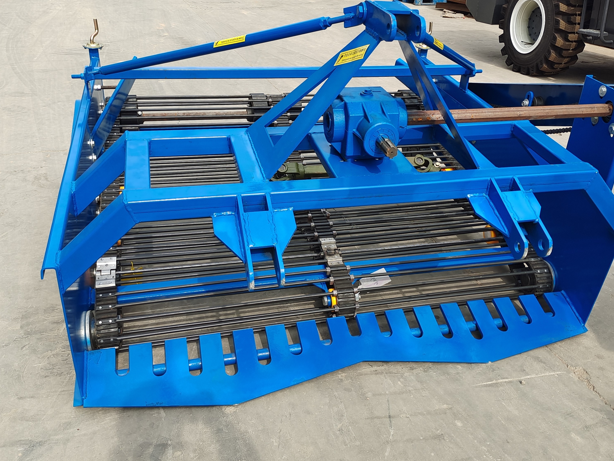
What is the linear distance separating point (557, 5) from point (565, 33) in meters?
0.33

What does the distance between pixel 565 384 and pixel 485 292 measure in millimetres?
517

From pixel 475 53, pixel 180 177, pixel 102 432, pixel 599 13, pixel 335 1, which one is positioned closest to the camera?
pixel 102 432

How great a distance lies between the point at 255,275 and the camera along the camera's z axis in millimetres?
2356

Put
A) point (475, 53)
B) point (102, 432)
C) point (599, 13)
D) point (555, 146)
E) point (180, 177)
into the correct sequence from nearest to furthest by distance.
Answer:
point (102, 432)
point (555, 146)
point (180, 177)
point (599, 13)
point (475, 53)

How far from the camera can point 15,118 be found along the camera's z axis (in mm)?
5157

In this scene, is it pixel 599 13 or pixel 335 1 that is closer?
pixel 599 13

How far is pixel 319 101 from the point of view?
2.15m

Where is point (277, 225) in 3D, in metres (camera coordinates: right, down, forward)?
(-0.10, -0.02, 1.93)

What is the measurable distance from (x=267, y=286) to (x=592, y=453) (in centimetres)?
138

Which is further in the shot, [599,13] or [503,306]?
[599,13]

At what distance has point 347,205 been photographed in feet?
6.60

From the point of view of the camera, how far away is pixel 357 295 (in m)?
2.46

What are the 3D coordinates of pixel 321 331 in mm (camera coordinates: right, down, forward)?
(65, 449, 2538)

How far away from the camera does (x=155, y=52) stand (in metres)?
7.84

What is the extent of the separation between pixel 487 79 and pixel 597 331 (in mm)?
4805

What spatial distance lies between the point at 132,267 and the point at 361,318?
3.34 feet

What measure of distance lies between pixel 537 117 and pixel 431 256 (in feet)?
2.64

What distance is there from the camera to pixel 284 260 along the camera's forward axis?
99.7 inches

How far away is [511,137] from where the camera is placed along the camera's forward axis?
272cm

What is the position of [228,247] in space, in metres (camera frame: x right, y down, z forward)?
(-0.27, 0.06, 1.96)

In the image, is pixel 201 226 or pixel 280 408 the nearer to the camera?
pixel 280 408

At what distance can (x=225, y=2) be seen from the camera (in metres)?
12.8
